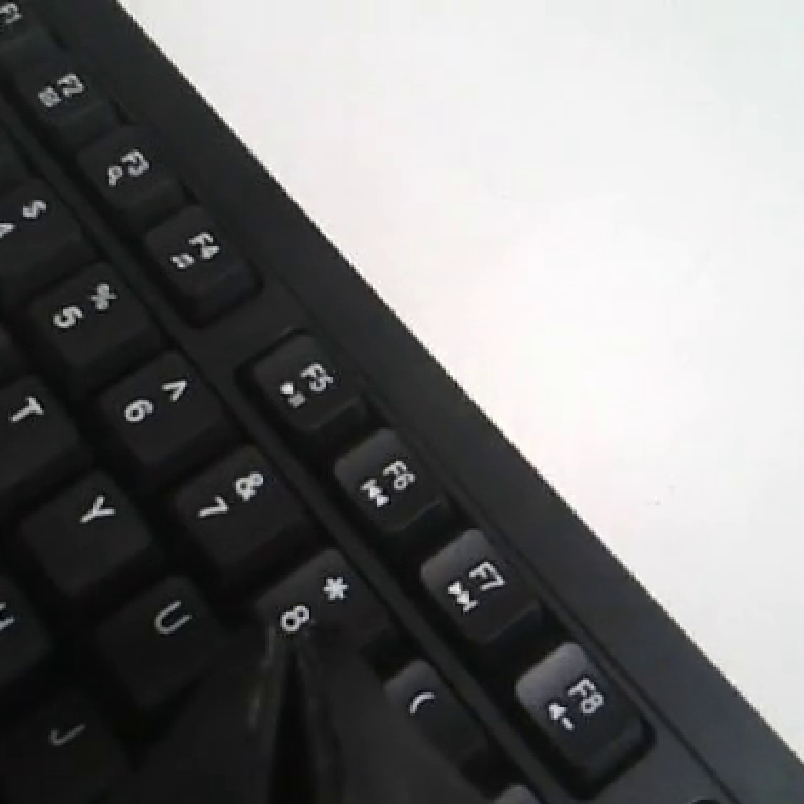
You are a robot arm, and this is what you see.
* **left-right and up-down from the gripper axis to the key at pixel (165, 419):** left 1.7 centimeters; up 2.7 centimeters
* **the keyboard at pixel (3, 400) alignment move from the gripper axis:** left 4.0 centimeters; up 2.9 centimeters
* **fingertip plane to the key at pixel (165, 419):** 4.1 centimeters
